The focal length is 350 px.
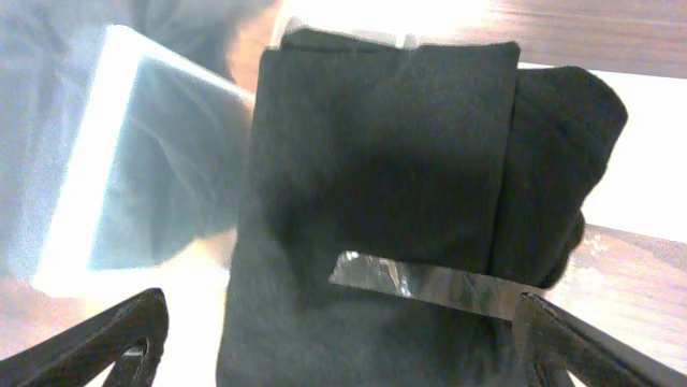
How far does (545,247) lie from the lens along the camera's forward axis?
0.409ft

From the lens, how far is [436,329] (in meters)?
0.13

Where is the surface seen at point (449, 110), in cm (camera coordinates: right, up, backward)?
(4.1, 3.1, -13.1)

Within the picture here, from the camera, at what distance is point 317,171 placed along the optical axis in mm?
137

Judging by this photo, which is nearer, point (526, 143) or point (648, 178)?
point (526, 143)

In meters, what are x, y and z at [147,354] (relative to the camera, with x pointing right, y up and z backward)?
(-0.048, -0.040, -0.086)

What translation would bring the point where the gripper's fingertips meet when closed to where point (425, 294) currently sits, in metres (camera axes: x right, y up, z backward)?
(0.031, -0.003, -0.033)

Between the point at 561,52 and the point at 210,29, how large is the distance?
182 millimetres

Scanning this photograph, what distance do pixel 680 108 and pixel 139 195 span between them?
0.26 m

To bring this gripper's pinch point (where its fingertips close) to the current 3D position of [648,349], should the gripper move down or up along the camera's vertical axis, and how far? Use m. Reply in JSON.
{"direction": "down", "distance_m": 0.033}

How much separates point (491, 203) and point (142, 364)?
118 millimetres

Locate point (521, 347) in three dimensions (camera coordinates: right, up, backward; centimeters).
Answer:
(4.9, -4.2, -9.3)

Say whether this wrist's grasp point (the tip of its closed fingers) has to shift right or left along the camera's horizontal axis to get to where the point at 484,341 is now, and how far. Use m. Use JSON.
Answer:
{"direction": "right", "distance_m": 0.053}

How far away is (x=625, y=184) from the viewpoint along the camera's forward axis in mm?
156

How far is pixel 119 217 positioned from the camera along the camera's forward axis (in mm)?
170

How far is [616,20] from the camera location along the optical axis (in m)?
0.16

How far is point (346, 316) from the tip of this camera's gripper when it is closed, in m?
0.04

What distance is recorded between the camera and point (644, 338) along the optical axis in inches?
5.90

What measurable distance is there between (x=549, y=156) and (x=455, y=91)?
1.63 inches

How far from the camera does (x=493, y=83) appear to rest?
13.1cm

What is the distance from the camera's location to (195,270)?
19.3 cm

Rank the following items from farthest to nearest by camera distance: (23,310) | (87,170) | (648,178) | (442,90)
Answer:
(23,310) > (648,178) > (442,90) > (87,170)

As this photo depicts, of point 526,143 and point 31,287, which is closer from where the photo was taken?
point 526,143

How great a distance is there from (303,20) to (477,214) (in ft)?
0.48

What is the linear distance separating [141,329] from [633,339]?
0.19 metres

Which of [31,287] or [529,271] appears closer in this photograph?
[529,271]

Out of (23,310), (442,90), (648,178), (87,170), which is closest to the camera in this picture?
(87,170)
